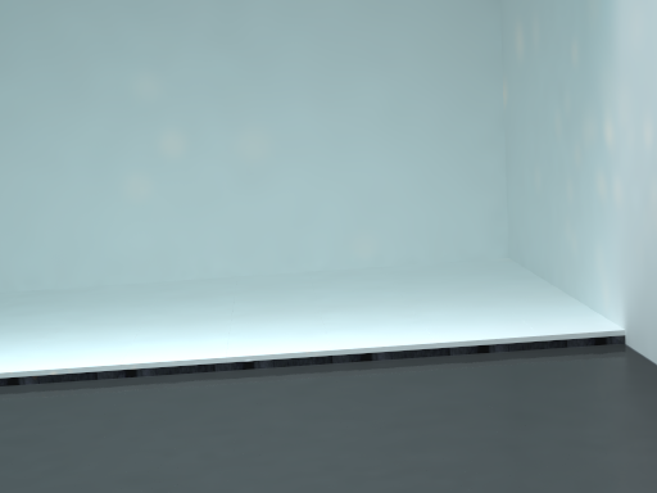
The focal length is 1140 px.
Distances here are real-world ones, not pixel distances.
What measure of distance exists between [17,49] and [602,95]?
358cm

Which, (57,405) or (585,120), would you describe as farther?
(585,120)

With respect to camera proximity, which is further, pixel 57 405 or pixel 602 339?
pixel 602 339

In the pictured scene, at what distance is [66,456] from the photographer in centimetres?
369

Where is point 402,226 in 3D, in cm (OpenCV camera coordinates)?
(45, -12, 707)

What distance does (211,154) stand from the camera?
6.95 metres

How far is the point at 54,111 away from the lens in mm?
6860

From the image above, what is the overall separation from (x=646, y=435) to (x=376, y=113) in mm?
3747

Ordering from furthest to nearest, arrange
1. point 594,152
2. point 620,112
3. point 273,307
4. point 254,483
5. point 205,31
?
point 205,31 → point 273,307 → point 594,152 → point 620,112 → point 254,483

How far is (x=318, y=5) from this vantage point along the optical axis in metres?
6.88

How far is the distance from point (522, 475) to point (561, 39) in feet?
9.60

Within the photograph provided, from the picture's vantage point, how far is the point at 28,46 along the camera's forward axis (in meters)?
6.81

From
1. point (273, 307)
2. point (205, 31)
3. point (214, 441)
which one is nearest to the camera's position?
point (214, 441)

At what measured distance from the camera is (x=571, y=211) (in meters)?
5.60

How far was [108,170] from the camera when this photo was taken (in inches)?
272

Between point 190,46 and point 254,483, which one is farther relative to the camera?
point 190,46

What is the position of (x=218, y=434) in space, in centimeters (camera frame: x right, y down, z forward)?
(-37, 64, 384)

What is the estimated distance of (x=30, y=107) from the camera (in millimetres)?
6850

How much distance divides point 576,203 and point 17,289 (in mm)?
3480

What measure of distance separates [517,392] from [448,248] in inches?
117

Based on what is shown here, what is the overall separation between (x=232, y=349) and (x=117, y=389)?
580mm

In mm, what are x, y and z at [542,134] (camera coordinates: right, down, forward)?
(1127, -591, 6099)

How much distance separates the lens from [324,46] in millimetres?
6909
